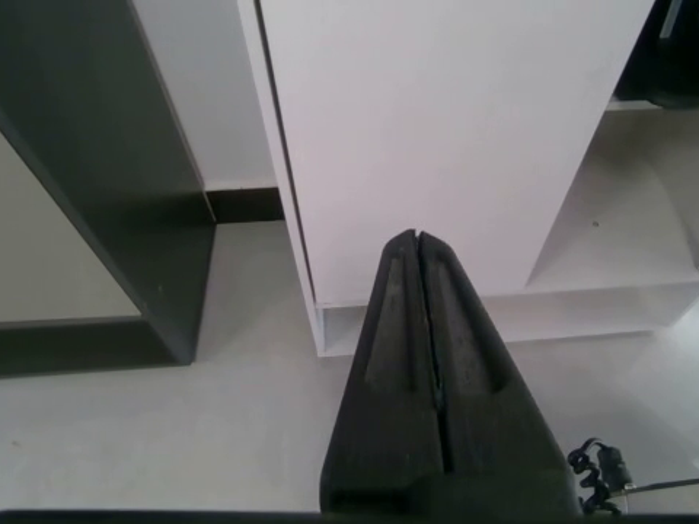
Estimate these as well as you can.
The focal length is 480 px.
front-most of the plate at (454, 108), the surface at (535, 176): no plate visible
the surface at (82, 307) camera depth: 490 millimeters
